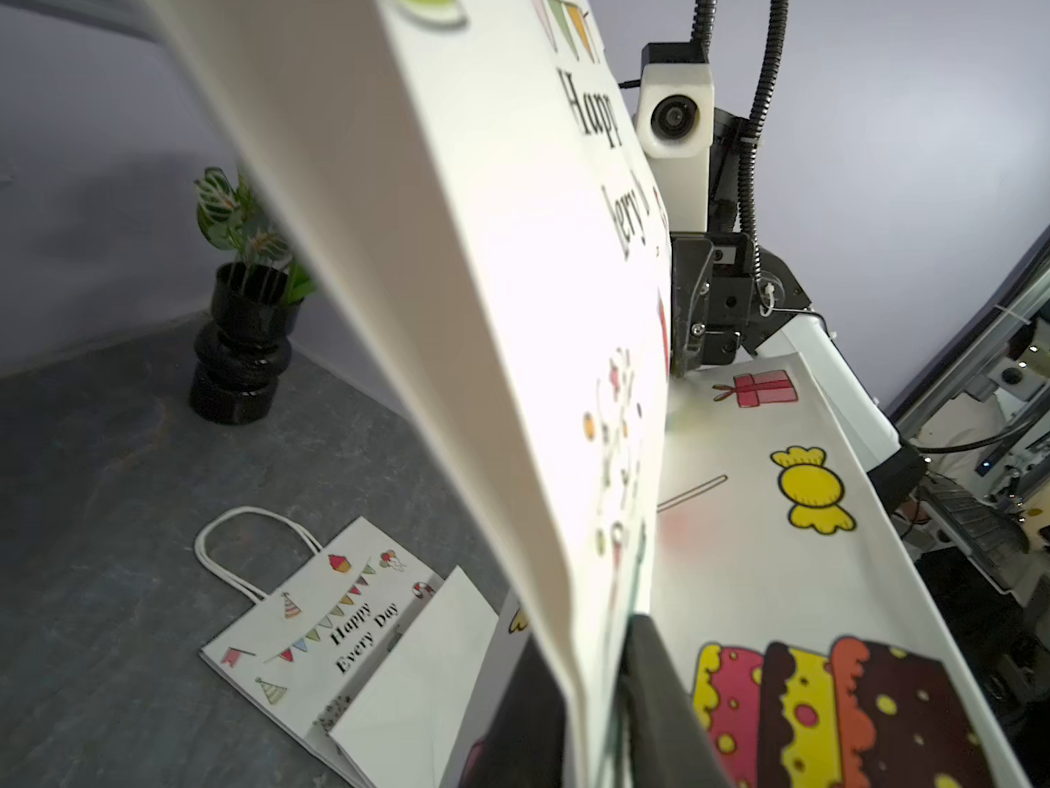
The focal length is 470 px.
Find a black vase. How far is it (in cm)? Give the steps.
Pixel: (245, 353)
Edges: (230, 424), (257, 266)
Size in pixels = √((257 − 230)² + (424 − 266)²) = 160 px
Real size ≈ 19.4 cm
Distance = focal length × real size / size in pixels = 470 × 19.4 / 160 = 57.0 cm
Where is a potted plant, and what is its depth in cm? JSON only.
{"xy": [264, 283], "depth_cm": 57.5}
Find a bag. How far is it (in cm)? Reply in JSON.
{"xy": [306, 646], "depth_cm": 46.2}
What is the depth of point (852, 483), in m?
0.15
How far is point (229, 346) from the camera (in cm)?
56.9
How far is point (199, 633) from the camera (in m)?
0.43
